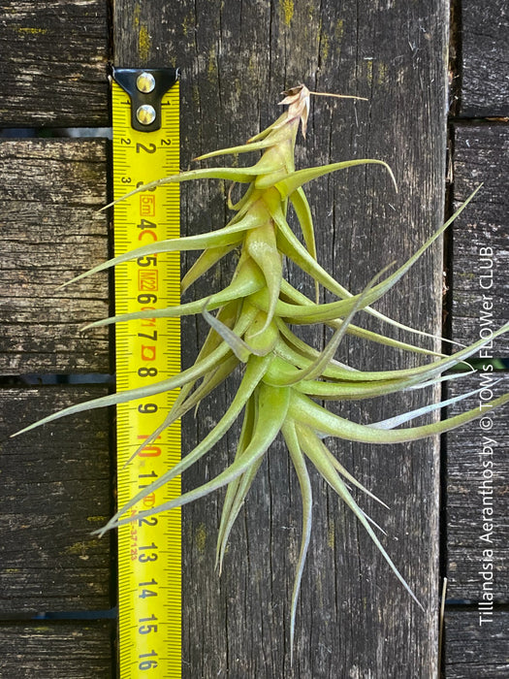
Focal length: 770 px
Query: Determine the physical width of the yellow tape measure.
Result: About 0.016 meters
Query: Can you tell how far the yellow tape measure is from the camera?
Result: About 0.208 meters
